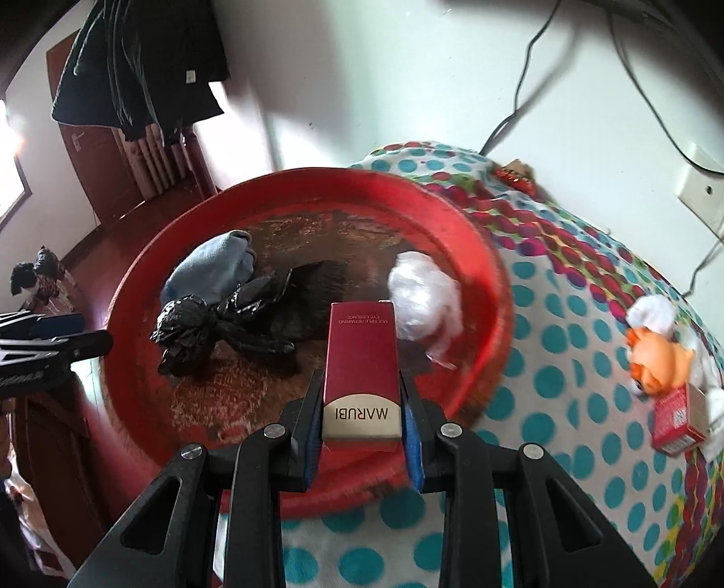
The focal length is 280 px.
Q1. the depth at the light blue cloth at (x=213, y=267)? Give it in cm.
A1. 20 cm

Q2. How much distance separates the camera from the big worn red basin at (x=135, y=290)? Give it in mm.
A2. 203 mm

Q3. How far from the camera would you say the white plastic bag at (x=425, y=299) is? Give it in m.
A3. 0.16 m

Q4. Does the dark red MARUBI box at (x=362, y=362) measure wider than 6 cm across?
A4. No

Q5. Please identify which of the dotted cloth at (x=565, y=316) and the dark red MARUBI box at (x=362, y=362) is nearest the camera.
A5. The dark red MARUBI box

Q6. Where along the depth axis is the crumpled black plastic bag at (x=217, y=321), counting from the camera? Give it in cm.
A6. 16 cm

